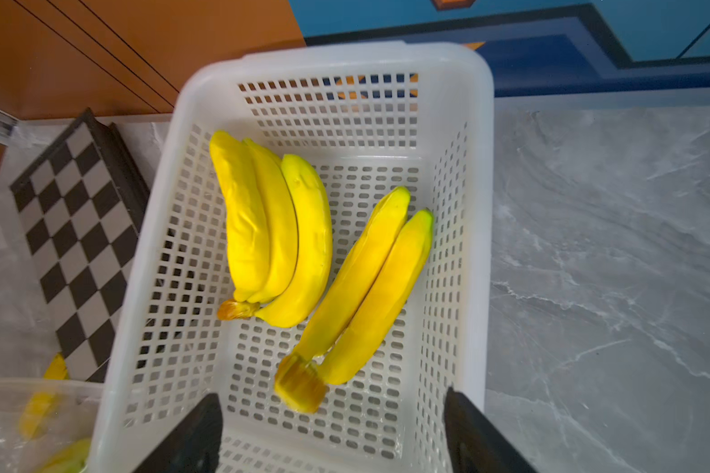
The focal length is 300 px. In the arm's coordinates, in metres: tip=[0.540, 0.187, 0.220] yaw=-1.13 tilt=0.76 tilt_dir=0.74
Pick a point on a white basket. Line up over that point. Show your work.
White basket: pixel (384, 111)
Where the gripper would land: (393, 352)
Gap right in the image ≈ 0.004 m
Gap up in the image ≈ 0.198 m
Image right, in the arm's axes = (cos(yaw), sin(yaw)) = (cos(-1.13), sin(-1.13)) = (0.427, -0.904)
Image up, in the arm's axes = (-sin(yaw), cos(yaw)) = (0.904, 0.427)
Move = gap right * image right + gap up * image up = 0.004 * (0.427, -0.904) + 0.198 * (0.904, 0.427) = (0.181, 0.081) m
Target = tip + move = (0.540, 0.187) + (0.181, 0.081) = (0.721, 0.268) m
Distance to move = sqrt(0.181^2 + 0.081^2) = 0.198 m
Lined up already (within 0.02 m)? 0.198 >= 0.02, so no
